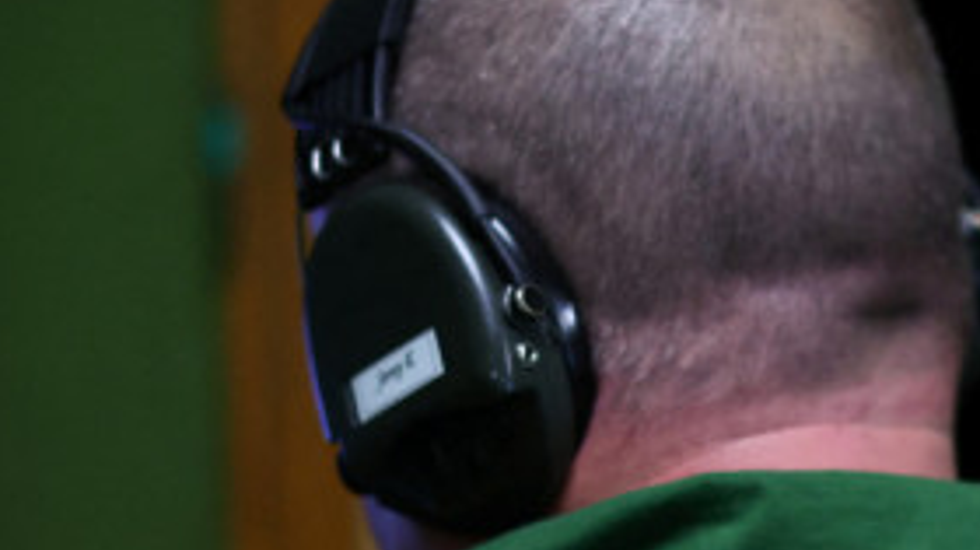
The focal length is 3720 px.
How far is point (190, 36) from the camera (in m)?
1.911
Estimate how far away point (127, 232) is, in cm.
193.0
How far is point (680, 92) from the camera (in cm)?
104.5
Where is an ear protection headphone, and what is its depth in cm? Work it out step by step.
Position in the image: (446, 275)
Edges: (327, 8), (551, 506)
Size in pixels = √((551 - 327)² + (506 - 8)²) = 546 px
Real size ≈ 15.7 cm
Depth = focal length · real size / size in pixels = 3720 · 15.7 / 546 = 107.0 cm
